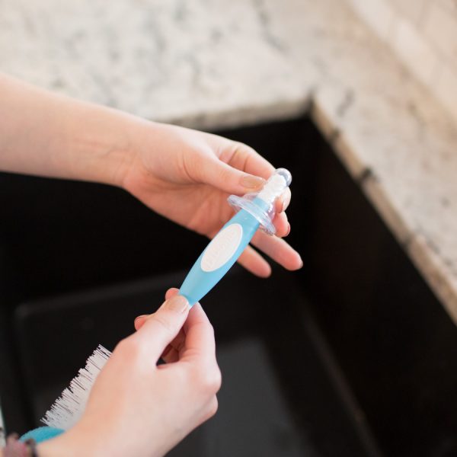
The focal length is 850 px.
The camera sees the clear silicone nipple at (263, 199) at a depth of 63.6 cm.
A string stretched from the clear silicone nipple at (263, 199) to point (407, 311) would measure 23.3 cm.
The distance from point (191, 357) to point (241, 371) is 33.8 cm.
